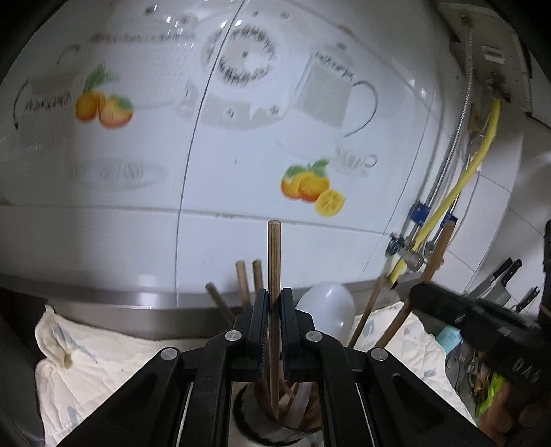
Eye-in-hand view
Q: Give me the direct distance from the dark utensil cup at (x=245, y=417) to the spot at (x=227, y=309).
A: ~141 mm.
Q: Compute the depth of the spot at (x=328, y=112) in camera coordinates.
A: ~197 mm.
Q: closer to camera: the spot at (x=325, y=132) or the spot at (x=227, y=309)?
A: The spot at (x=325, y=132).
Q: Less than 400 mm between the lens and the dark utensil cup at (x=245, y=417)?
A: Yes.
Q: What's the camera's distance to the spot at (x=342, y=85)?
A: ~183 mm.
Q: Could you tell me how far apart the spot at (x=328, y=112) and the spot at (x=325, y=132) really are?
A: ~24 mm.
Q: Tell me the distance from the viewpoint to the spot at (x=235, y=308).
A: ~257 mm.
